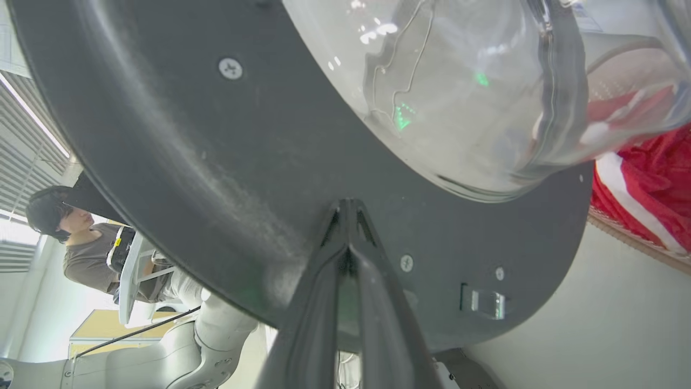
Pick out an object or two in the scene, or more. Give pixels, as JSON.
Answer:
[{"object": "glass bowl", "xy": [459, 81]}, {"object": "door catch", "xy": [483, 302]}, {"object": "person", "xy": [81, 243]}]

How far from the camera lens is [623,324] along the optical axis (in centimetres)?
40.4

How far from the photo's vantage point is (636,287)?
39.8 cm

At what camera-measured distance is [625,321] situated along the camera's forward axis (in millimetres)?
401

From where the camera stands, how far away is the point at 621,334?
40.4 cm
